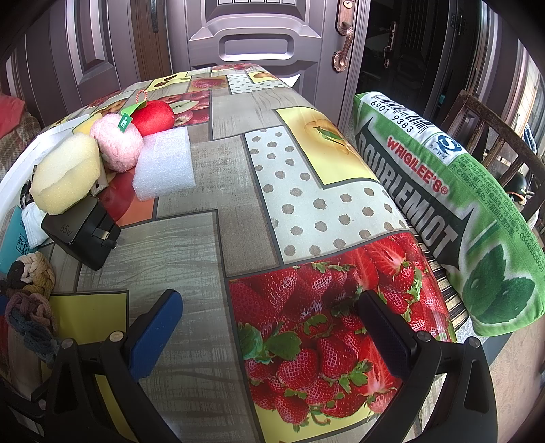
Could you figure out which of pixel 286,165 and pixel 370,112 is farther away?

Pixel 370,112

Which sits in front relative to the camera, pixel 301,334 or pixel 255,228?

Pixel 301,334

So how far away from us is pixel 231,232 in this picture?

~14.0cm

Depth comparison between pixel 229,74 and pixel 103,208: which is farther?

Pixel 229,74

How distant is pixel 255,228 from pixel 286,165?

~7.2cm

